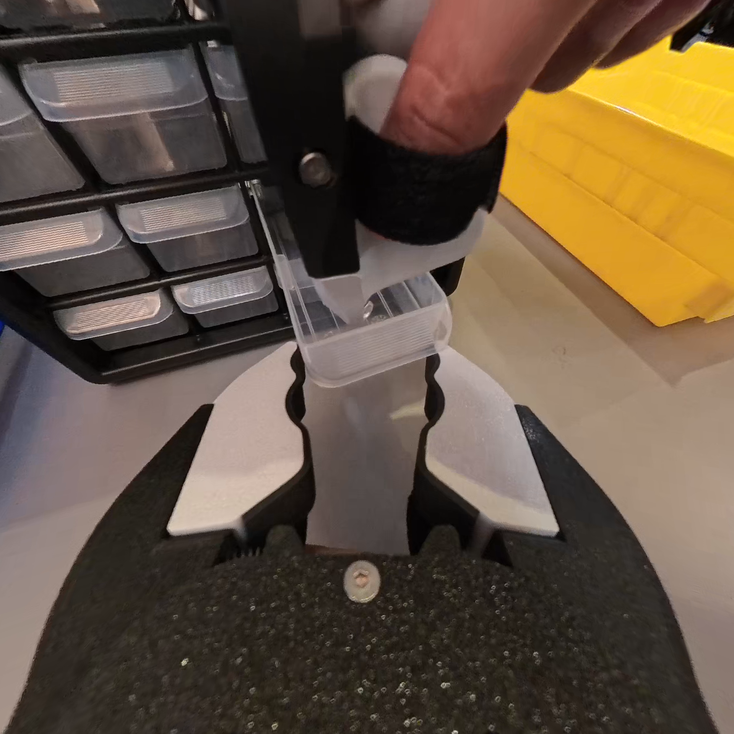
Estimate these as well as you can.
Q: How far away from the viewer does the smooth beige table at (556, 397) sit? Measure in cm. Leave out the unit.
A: 20
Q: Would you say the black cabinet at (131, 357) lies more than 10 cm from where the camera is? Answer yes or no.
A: yes
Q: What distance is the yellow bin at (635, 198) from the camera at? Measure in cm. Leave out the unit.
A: 21
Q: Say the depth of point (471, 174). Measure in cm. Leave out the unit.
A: 6
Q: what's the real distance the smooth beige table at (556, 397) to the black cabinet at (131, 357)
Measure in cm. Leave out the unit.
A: 28
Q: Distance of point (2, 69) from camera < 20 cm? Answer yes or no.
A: yes
